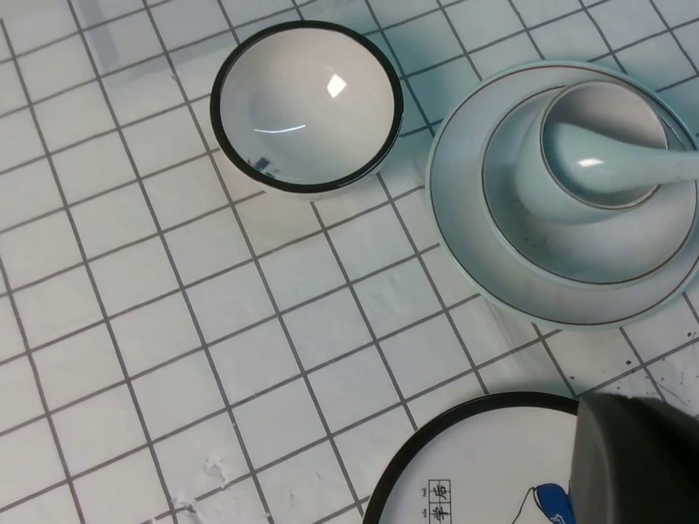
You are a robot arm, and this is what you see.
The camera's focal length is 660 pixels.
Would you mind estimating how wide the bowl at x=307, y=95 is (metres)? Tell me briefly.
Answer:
The bowl at x=307, y=95 measures 0.113 metres across.
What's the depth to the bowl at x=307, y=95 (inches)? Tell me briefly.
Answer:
Along the camera's viewing axis, the bowl at x=307, y=95 is 16.4 inches out.
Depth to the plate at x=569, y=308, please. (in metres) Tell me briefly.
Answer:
The distance between the lens and the plate at x=569, y=308 is 0.395 metres.
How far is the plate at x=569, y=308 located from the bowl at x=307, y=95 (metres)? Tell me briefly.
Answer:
Measured in 3D, the distance from the plate at x=569, y=308 to the bowl at x=307, y=95 is 0.209 metres.
